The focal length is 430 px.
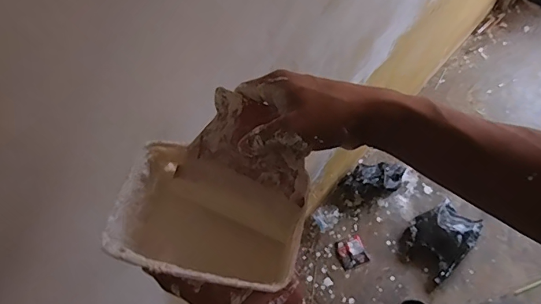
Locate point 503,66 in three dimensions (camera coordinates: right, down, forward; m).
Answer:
(0.860, -0.314, 1.580)

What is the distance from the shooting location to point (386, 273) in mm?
1335

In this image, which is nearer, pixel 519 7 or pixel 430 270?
pixel 430 270

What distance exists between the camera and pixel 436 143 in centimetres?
34.9

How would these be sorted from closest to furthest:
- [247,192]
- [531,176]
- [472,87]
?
[531,176] → [247,192] → [472,87]

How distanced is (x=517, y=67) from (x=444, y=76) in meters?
0.25

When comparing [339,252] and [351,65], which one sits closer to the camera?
[351,65]

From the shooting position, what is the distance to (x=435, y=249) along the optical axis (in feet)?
4.33

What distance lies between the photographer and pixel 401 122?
0.35 meters

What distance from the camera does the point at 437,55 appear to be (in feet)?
5.26

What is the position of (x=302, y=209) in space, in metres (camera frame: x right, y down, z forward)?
(0.028, 0.051, 0.382)

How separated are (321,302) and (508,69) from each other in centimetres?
108.1

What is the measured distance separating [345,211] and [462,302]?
0.43m

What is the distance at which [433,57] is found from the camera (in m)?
1.60

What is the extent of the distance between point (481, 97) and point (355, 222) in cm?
67.8

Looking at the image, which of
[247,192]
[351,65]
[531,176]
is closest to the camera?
[531,176]

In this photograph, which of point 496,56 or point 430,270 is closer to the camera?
point 430,270

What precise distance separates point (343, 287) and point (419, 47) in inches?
35.17

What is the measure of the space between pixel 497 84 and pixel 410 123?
144.0 cm

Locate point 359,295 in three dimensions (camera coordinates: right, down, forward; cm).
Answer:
(27.4, 44.3, 132.3)

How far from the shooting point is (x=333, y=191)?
4.713ft

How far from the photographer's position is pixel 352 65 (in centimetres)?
89.6

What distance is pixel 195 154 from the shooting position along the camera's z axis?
1.331 ft
